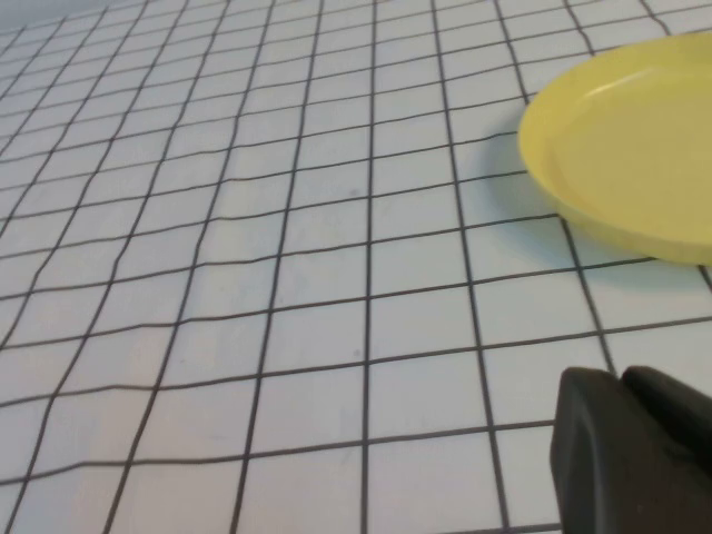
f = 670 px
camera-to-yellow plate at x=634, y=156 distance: 34.3 cm
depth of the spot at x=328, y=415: 27.3 cm
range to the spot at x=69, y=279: 38.5 cm
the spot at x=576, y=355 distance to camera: 26.6 cm
